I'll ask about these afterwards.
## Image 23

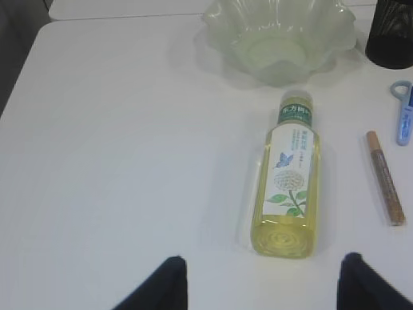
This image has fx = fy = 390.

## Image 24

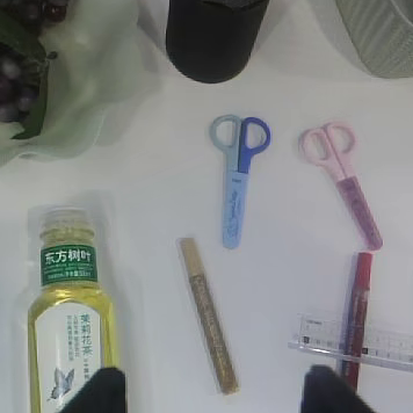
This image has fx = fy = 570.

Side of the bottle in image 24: left.
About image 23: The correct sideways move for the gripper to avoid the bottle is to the left.
